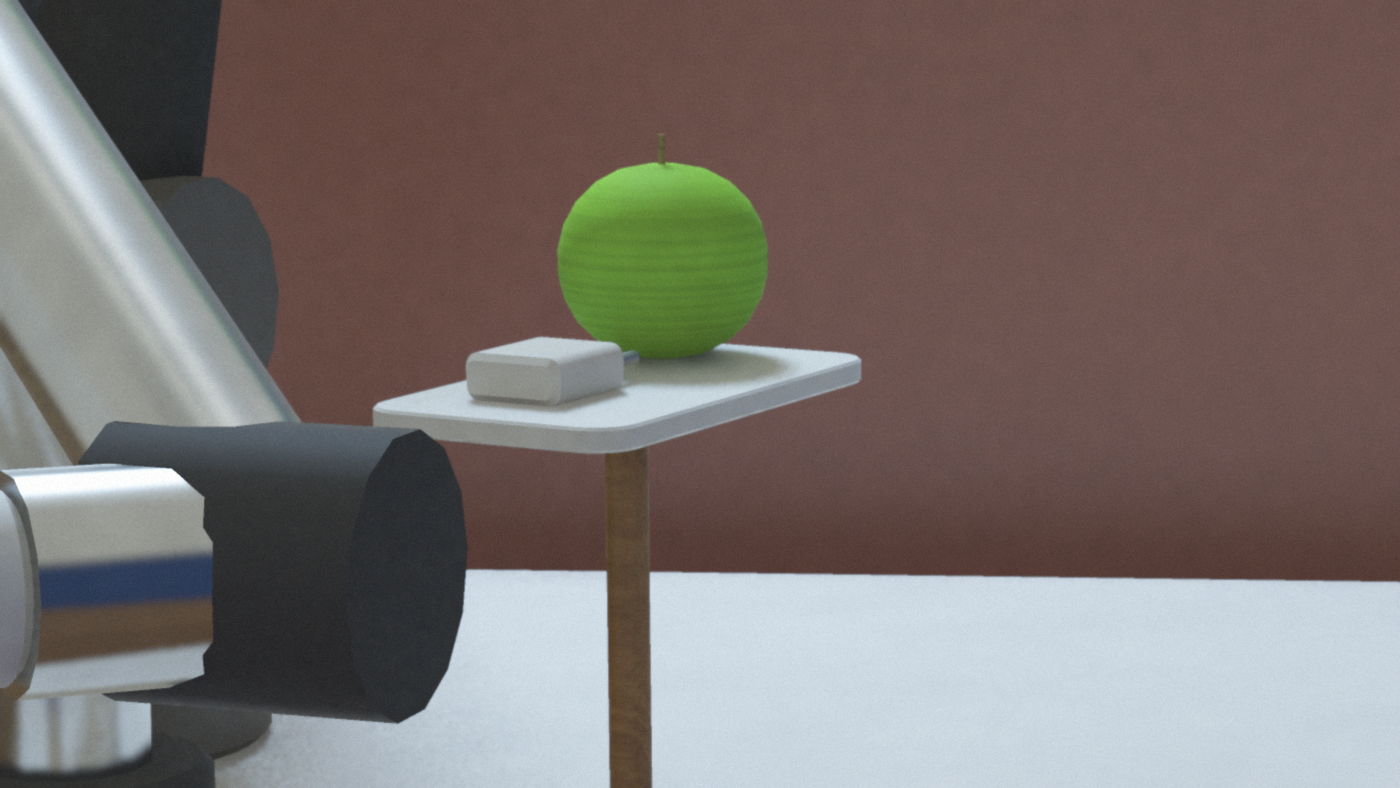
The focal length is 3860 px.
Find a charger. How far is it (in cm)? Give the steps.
Pixel: (546, 371)
Edges: (466, 365), (622, 377)
Apparent size = √((622 - 466)² + (377 - 365)²) = 156 px
True size ≈ 5.2 cm
Depth = focal length · true size / apparent size = 3860 · 5.2 / 156 = 128.7 cm
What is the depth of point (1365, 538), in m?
1.86
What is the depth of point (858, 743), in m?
1.49
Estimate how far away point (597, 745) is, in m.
1.49
